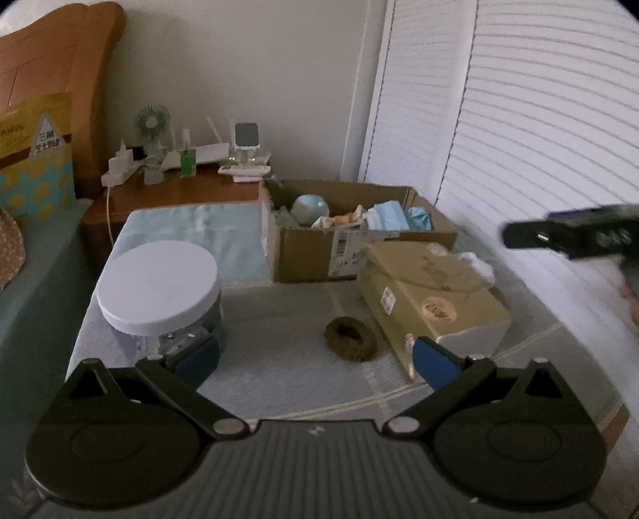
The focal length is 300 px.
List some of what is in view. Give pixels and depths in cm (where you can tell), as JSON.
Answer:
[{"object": "pale blue ball", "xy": [310, 209], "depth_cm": 36.6}, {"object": "closed tan box", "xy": [427, 296], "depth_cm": 22.7}, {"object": "brown fuzzy ring", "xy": [350, 333]}, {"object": "wooden nightstand", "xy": [180, 196], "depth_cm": 60.9}, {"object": "white-lidded tub", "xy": [156, 288], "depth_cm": 18.5}, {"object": "open cardboard box", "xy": [312, 252], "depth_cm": 29.7}]

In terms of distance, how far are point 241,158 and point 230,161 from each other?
42 mm

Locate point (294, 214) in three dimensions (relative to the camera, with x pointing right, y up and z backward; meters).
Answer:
(-0.028, 0.068, -0.377)

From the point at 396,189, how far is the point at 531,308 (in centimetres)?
26.4

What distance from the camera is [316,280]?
0.323 metres

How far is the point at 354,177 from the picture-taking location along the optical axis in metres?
1.058

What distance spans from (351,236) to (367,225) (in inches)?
2.83

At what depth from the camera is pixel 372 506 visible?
0.122 feet

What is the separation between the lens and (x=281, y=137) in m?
0.922

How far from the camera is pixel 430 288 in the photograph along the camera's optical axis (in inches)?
9.27

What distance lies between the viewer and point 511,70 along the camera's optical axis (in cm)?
33.7

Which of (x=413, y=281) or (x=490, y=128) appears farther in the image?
(x=490, y=128)

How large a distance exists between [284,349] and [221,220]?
245 mm

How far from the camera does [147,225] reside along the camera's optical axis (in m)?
0.383

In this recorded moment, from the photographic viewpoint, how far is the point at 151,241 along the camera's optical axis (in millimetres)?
352

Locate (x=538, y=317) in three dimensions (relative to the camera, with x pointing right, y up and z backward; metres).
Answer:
(0.294, -0.065, -0.311)

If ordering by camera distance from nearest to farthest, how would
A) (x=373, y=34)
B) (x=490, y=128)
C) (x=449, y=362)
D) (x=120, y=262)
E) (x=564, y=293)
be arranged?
(x=449, y=362) < (x=120, y=262) < (x=564, y=293) < (x=490, y=128) < (x=373, y=34)

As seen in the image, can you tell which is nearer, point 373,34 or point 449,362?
point 449,362
